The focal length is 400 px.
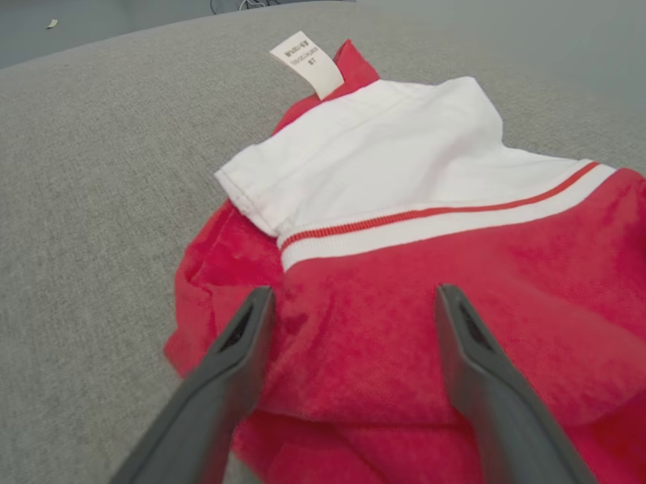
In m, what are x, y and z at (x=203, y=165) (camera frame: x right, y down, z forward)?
(-0.061, -0.039, 0.213)

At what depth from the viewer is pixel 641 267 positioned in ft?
0.413

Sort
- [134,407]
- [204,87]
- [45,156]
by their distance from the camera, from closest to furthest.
[134,407]
[45,156]
[204,87]

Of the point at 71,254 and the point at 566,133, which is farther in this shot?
the point at 566,133

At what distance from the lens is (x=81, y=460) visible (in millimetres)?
115

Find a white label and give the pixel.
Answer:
(307, 62)

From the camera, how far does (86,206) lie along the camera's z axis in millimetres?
200

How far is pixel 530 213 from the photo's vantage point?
0.138m

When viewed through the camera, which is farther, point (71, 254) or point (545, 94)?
point (545, 94)

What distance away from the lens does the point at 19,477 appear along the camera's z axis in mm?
115

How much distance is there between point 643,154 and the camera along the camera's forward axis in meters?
0.203

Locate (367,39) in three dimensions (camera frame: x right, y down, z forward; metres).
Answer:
(0.039, -0.174, 0.350)

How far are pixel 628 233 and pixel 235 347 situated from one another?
0.140 m

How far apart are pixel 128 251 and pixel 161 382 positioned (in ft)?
0.223

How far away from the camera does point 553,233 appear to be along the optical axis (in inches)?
5.23

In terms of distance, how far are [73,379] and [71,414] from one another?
1.3 cm

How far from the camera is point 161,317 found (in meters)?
0.146

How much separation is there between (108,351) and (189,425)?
0.091m
